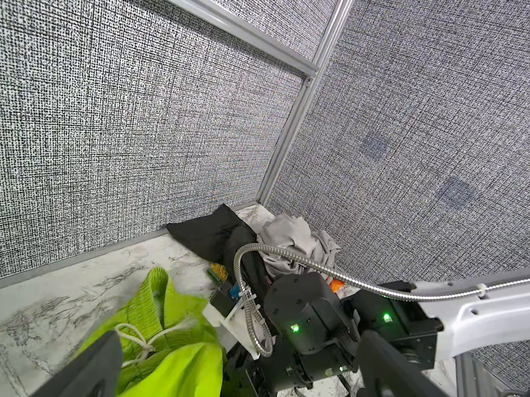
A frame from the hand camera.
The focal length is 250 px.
Q: Measure the gap from the fingertips to the white drawstring seen at column 188, row 322. Roughly is fine.
A: 38 centimetres
